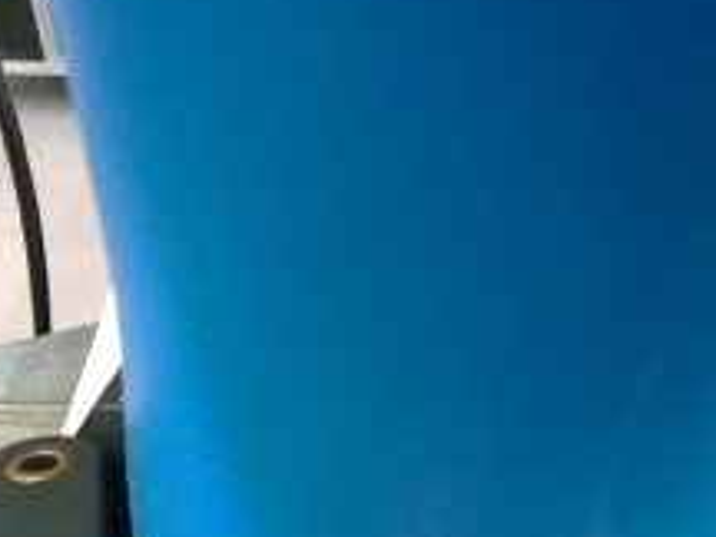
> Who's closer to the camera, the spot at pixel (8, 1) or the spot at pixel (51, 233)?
spot at pixel (51, 233)
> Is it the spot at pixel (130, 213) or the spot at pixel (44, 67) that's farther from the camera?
spot at pixel (44, 67)
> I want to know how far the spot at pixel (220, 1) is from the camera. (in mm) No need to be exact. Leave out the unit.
42
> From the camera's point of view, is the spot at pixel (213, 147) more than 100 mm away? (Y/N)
N
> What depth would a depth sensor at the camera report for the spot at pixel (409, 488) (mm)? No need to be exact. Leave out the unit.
54
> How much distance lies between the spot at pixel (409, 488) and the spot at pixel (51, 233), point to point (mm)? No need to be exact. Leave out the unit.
1619
